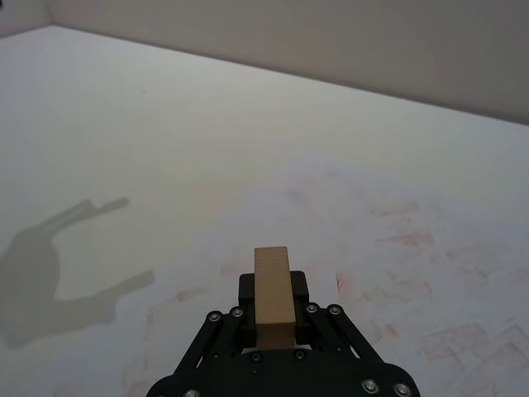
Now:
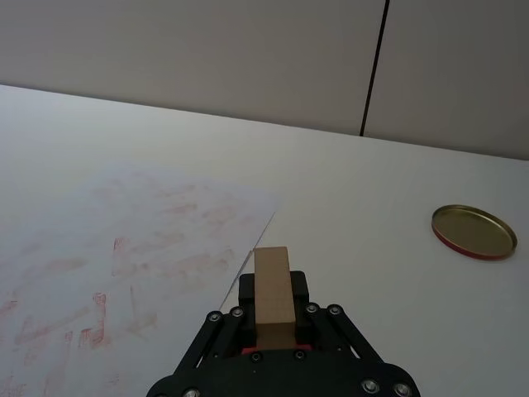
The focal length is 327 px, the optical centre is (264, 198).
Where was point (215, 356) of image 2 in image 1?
on the gripper
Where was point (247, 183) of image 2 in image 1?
[502, 208]
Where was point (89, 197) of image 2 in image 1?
[283, 198]
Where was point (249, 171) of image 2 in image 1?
[497, 188]
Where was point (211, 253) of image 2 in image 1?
[489, 326]
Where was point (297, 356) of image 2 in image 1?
on the gripper
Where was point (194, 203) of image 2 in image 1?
[432, 231]
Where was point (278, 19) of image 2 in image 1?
out of view
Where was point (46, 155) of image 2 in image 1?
[219, 132]
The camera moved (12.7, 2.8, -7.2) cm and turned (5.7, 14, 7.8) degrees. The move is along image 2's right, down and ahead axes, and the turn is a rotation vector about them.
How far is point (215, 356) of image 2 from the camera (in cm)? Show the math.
Match in image 1: it moves with the camera, so can't triangulate
Depth ≈ 12.7 cm
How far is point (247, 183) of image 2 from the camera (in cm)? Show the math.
Match in image 1: (502, 208)
Lens distortion: small
With the camera's turn undone = (502, 208) rotated by (-5.7, -14, -7.8) degrees = (398, 214)
Parallax in x = 398 - 247 = 151 px
Pixels from centre = 398 - 264 = 134 px
Depth = (focal length · move right - pixels from centre · move ahead) / parallax = (327 · 12.7 - 134 · (-7.2)) / 151 = (4152.9 - (-964.8)) / 151 = 5117.7 / 151 = 33.9 cm
